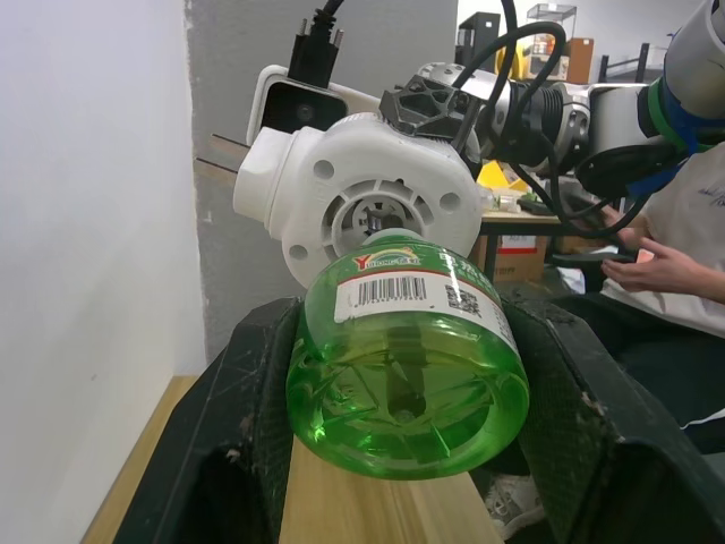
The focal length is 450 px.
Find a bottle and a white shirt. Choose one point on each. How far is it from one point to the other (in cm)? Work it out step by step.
Bottle: pixel (409, 385), depth ≈ 7.5 cm
White shirt: pixel (685, 214), depth ≈ 94.9 cm
Gap across the image ≈ 71.2 cm
Depth gap = 94.9 - 7.5 = 87.4 cm
Total distance = √(gap across the image² + depth gap²) = √(71.2² + 87.4²) = 112.7 cm
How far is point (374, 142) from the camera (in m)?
0.120
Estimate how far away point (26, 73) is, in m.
0.262
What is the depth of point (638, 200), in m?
0.342
